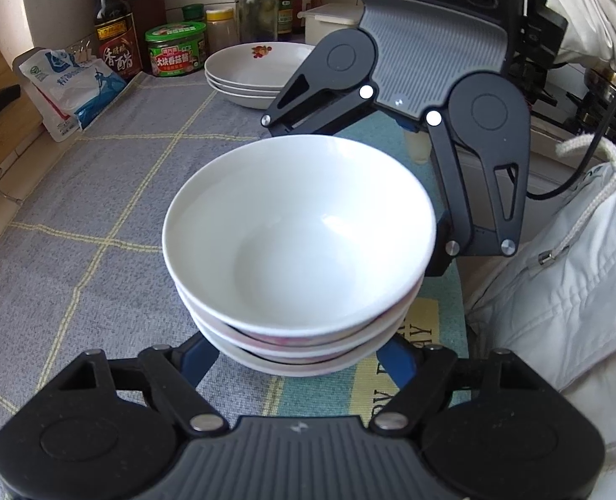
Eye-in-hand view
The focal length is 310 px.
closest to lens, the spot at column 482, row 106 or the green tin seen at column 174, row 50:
The spot at column 482, row 106.
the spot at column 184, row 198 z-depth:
127mm.
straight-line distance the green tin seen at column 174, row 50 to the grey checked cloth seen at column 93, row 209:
315mm.
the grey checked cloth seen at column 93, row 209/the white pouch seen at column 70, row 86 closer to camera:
The grey checked cloth.
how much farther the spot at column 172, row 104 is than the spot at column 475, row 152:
234mm.
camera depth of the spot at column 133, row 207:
238mm.
